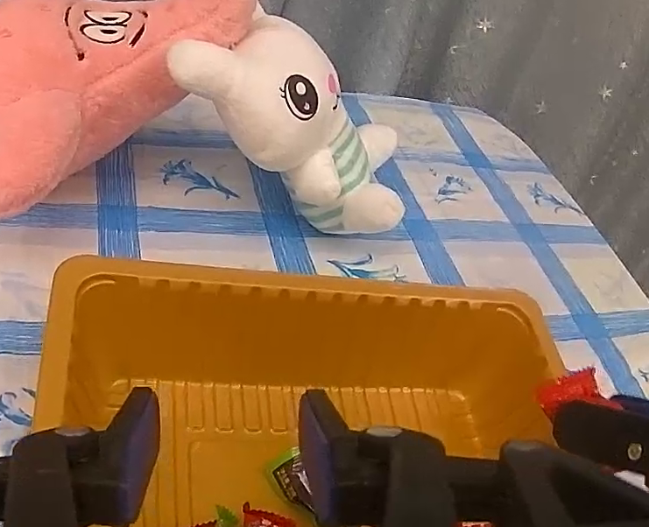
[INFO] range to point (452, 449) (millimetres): 365
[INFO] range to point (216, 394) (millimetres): 345
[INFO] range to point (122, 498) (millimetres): 91
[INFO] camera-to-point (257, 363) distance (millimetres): 349
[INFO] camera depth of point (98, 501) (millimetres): 89
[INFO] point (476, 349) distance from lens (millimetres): 380
